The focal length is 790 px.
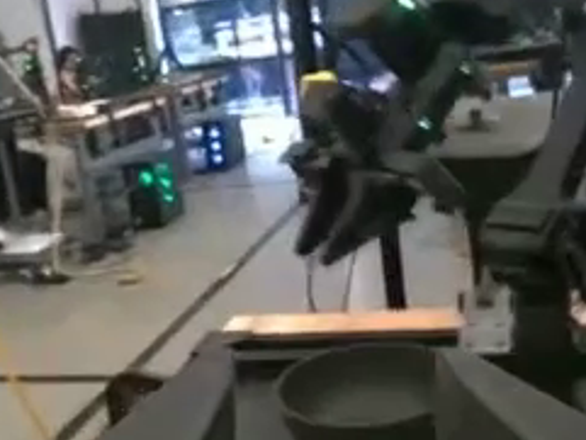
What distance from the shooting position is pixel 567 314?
781mm

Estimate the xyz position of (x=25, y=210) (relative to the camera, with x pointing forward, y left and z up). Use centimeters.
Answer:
(547.0, 188.2, 6.5)

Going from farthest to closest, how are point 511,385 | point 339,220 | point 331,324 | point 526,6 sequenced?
point 331,324 → point 526,6 → point 339,220 → point 511,385

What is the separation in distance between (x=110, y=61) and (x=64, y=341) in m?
2.550

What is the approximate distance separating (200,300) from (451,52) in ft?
11.535

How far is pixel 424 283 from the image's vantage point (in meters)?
3.042

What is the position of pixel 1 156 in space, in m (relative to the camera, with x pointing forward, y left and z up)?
(5.247, 1.968, 0.422)

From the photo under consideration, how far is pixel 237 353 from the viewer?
0.900 metres

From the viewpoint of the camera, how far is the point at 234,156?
6.386 meters

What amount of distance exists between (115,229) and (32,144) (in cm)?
85.9

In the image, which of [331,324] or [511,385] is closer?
[511,385]

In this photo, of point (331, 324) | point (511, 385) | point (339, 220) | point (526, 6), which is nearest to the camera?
point (511, 385)

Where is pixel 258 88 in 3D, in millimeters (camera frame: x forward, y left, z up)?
(6059, 266, 996)

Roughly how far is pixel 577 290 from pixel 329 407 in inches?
11.13

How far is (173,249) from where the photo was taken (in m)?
5.127

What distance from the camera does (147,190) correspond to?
229.90 inches

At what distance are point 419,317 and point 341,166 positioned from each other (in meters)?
0.371

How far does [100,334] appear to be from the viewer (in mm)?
3776

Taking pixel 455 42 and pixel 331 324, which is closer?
pixel 455 42

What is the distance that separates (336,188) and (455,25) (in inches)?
6.35

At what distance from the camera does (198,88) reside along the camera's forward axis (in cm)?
592.2

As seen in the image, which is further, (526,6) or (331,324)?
(331,324)

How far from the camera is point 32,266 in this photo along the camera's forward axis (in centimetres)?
505.2
